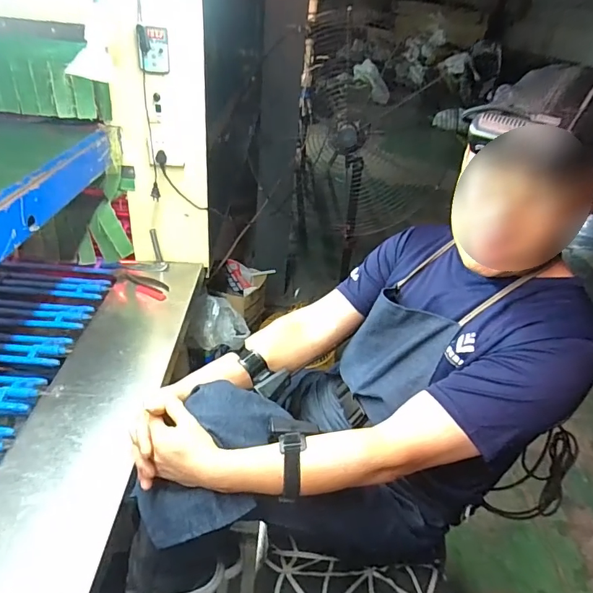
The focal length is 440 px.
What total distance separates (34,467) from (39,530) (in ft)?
0.405

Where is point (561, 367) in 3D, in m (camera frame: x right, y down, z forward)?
(0.331, 0.089, 0.555)

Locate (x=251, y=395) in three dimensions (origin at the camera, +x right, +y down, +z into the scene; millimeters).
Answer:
(-69, 150, 671)

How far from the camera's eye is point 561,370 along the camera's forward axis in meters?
0.556

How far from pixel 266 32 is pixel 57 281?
4.117 feet

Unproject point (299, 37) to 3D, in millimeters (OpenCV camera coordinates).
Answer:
(10, -945, 1619)

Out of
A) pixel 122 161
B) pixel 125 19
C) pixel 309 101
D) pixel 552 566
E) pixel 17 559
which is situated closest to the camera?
pixel 17 559

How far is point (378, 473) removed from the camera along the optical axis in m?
0.567

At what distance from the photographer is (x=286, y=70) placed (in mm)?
1722

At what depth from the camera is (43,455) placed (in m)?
0.804

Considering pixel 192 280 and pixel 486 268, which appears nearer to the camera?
pixel 486 268

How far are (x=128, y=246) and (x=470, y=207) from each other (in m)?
1.031

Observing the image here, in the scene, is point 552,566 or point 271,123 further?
point 271,123

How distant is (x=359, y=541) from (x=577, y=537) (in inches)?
54.21

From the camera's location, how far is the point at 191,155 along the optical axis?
1.204 metres

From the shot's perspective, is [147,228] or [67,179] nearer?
[67,179]

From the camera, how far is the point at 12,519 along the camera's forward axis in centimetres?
70.4

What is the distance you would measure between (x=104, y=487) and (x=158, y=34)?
3.207 feet

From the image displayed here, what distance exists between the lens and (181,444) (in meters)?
0.582

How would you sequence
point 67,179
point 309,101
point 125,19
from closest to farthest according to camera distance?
point 67,179
point 125,19
point 309,101

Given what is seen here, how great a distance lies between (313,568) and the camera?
0.779 m

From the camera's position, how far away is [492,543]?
1.474 metres

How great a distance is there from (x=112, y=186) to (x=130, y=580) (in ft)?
3.087
